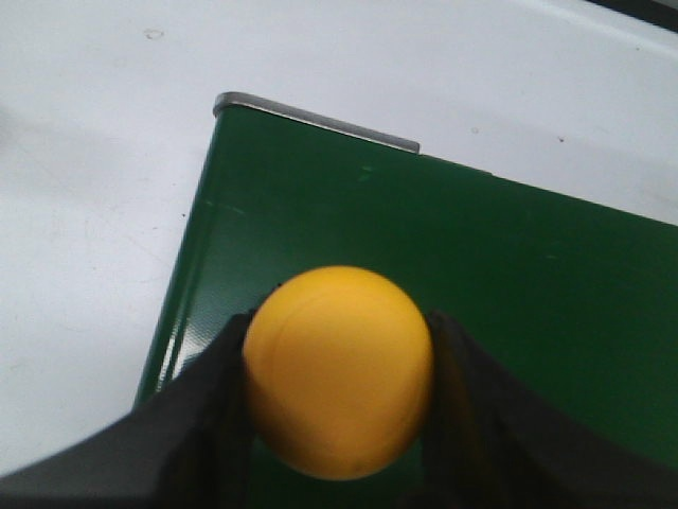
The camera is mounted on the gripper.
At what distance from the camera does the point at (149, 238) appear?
Approximately 243 mm
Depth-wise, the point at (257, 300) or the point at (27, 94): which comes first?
The point at (257, 300)
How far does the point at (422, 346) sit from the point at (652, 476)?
Approximately 51 mm
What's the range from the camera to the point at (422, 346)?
Approximately 109 mm
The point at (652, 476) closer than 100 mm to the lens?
Yes
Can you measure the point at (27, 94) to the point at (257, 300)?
Approximately 163 mm
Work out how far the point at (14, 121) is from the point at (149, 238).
Approximately 82 mm
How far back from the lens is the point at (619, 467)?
Approximately 66 mm
